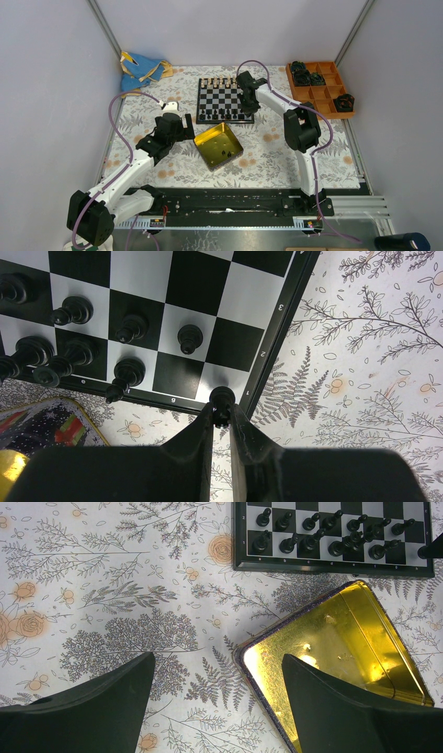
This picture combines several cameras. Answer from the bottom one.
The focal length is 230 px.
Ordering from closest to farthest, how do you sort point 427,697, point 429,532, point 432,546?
point 427,697 < point 432,546 < point 429,532

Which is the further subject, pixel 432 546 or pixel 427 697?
pixel 432 546

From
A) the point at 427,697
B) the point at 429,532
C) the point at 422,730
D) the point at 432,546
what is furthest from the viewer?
the point at 429,532

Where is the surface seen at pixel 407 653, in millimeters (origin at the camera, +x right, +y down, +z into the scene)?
(209, 26, 251)

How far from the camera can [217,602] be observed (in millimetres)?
279

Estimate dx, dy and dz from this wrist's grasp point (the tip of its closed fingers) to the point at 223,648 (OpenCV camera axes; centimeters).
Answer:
(0.3, 0.4, 12.7)

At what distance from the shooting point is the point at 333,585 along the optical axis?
11.95 inches

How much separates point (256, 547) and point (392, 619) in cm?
22.0

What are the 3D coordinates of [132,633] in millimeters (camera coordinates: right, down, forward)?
(-106, 4, 263)

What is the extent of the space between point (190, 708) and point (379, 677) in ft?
0.824

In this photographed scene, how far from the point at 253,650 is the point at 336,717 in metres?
0.197

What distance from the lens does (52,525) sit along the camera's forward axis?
25.9 cm

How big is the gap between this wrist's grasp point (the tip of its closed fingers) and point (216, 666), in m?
0.127

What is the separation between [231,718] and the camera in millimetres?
272

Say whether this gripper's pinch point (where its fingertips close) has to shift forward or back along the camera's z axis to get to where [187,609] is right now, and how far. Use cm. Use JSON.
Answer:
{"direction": "forward", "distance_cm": 12.5}

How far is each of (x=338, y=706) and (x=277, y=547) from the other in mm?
237

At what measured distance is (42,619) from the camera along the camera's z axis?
0.821ft

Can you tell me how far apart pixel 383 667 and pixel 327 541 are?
18.1cm

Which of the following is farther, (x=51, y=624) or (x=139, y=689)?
(x=51, y=624)

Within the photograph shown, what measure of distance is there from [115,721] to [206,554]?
232 mm

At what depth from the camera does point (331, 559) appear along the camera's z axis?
286 mm

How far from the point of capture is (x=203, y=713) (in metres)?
0.268

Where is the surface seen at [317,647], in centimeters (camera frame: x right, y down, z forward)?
(12.3, 2.2, 29.0)

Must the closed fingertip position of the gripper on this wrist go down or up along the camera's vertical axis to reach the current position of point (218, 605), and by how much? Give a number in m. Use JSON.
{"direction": "up", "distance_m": 0.049}

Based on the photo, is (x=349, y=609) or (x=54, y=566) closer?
(x=54, y=566)

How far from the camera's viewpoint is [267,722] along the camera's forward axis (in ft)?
0.912

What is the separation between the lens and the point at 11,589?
24.8cm
